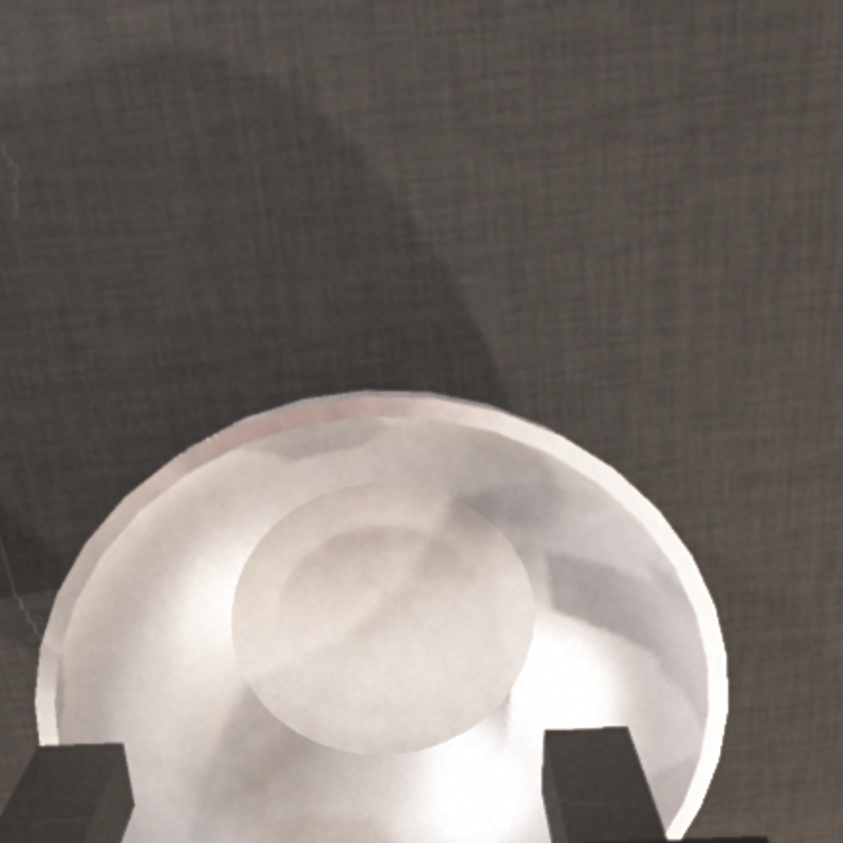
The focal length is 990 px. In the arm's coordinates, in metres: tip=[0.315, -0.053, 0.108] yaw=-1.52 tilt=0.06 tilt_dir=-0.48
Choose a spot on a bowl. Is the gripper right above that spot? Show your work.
Bowl: at (374, 657)
Going straight down, the gripper lands at: (343, 628)
Error right in the picture ≈ 0.006 m
Error up in the picture ≈ -0.006 m
Picture right, in the arm's axes = (cos(yaw), sin(yaw)) = (cos(-1.52), sin(-1.52)) = (0.051, -0.999)
Picture up, in the arm's axes = (-sin(yaw), cos(yaw)) = (0.999, 0.051)
Move = error right × picture right + error up × picture up = 0.006 × (0.051, -0.999) + (-0.006) × (0.999, 0.051) = (-0.006, -0.006) m
Goal = tip + move = (0.315, -0.053) + (-0.006, -0.006) = (0.309, -0.059) m
Distance to move = √((-0.006)² + (-0.006)²) = 0.008 m
Lined up (within 0.02 m)? 0.008 < 0.02, so yes
